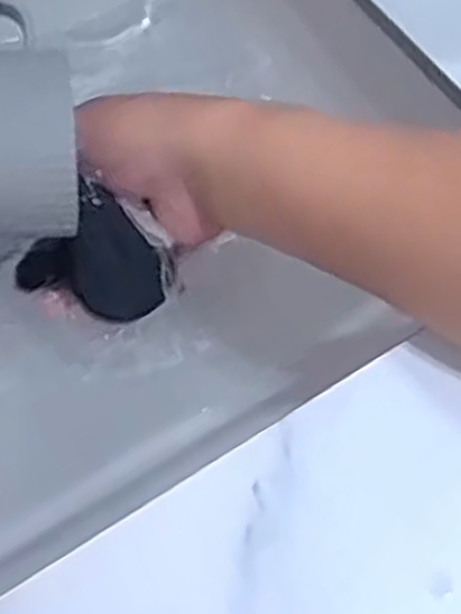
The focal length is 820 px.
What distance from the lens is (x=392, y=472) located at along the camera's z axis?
1.005 ft

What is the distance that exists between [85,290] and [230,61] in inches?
7.56

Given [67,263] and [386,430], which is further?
[67,263]

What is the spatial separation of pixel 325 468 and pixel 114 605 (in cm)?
8.5

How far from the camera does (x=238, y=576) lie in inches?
11.41

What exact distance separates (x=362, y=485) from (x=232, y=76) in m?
0.28

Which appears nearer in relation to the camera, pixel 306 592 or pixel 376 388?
pixel 306 592

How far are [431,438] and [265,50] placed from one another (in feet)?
0.89

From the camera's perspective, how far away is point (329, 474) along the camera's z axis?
11.98 inches

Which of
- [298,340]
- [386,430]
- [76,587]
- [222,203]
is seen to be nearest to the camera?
[76,587]

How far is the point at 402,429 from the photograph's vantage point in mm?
313

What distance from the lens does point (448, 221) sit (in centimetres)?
30.4

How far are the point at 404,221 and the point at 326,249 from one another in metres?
0.04

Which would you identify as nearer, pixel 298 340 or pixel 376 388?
pixel 376 388

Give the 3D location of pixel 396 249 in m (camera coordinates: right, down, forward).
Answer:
(0.064, -0.023, 0.318)

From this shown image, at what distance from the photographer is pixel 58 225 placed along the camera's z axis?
34.5cm

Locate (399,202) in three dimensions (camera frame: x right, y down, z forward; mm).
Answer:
(65, -40, 311)

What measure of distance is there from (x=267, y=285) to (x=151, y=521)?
15.2 centimetres

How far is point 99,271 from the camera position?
37.9 cm

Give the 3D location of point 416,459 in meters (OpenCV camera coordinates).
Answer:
(0.068, 0.055, 0.309)

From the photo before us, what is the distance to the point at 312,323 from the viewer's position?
40.0 cm

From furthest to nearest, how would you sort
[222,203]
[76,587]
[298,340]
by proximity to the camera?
[298,340]
[222,203]
[76,587]

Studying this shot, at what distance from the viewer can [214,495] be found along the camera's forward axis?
30.0 cm
